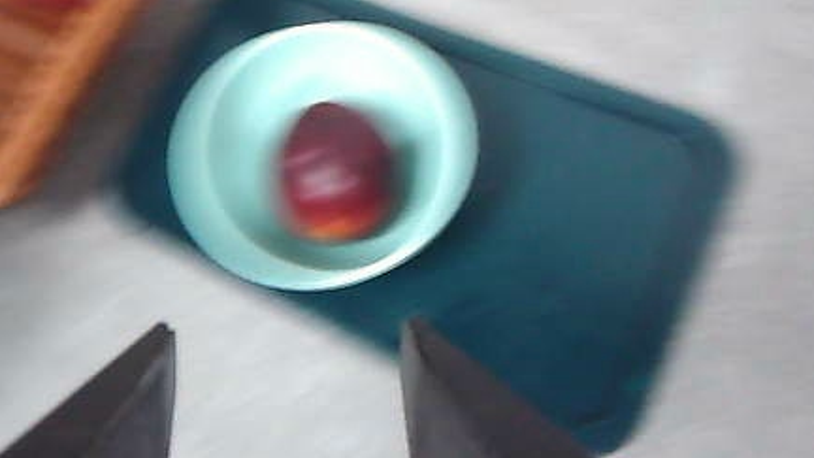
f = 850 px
Query: How far in front of the tool tip does the dark maroon plum @ (336, 170) sit along the tool axis, ignoring sideways offset?
Result: It's 8.6 inches.
Query: Straight-line distance, gripper fingertips to the teal bowl @ (234, 140)?
Result: 10.6 inches in a straight line.
Query: The dark tray @ (571, 264), relative to the gripper: left side or right side?
Result: Going by the photo, right.
Query: Are the gripper and the dark maroon plum @ (336, 170) aligned to within 2 inches? True or false?
Result: False
Query: How far should the end effector advance along its axis to be level with the dark tray @ (571, 264)?
Result: Looks like 8.8 inches.
